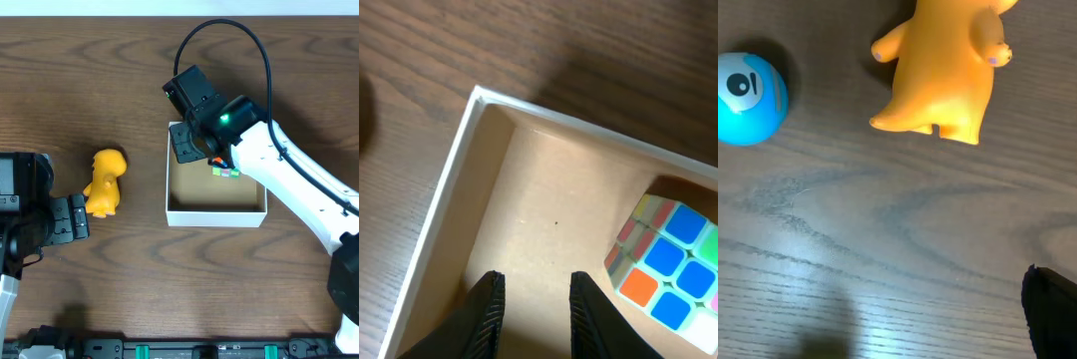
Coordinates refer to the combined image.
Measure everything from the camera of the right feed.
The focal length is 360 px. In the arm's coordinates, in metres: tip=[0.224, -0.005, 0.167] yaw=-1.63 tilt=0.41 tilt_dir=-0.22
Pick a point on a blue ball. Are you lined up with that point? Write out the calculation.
Blue ball: pixel (739, 95)
Where the gripper would land: (845, 190)
Gap right in the image ≈ -0.062 m
Gap up in the image ≈ 0.063 m
Image right, in the arm's axes = (cos(yaw), sin(yaw)) = (cos(-1.63), sin(-1.63)) = (-0.059, -0.998)
Image up, in the arm's axes = (-sin(yaw), cos(yaw)) = (0.998, -0.059)
Move = gap right × image right + gap up × image up = -0.062 × (-0.059, -0.998) + 0.063 × (0.998, -0.059) = (0.067, 0.058) m
New position = tip + move = (0.224, -0.005) + (0.067, 0.058) = (0.291, 0.053) m
Length of the move = √(0.067² + 0.058²) = 0.089 m
Lined up (within 0.02 m)? 0.089 ≥ 0.02, so no
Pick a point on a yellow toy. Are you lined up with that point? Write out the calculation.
Yellow toy: pixel (949, 50)
Where the gripper would land: (845, 190)
Gap right in the image ≈ 0.058 m
Gap up in the image ≈ 0.090 m
Image right, in the arm's axes = (cos(yaw), sin(yaw)) = (cos(-1.63), sin(-1.63)) = (-0.059, -0.998)
Image up, in the arm's axes = (-sin(yaw), cos(yaw)) = (0.998, -0.059)
Move = gap right × image right + gap up × image up = 0.058 × (-0.059, -0.998) + 0.090 × (0.998, -0.059) = (0.086, -0.063) m
New position = tip + move = (0.224, -0.005) + (0.086, -0.063) = (0.310, -0.068) m
Length of the move = √(0.086² + (-0.063)²) = 0.107 m
Lined up (within 0.02 m)? 0.107 ≥ 0.02, so no
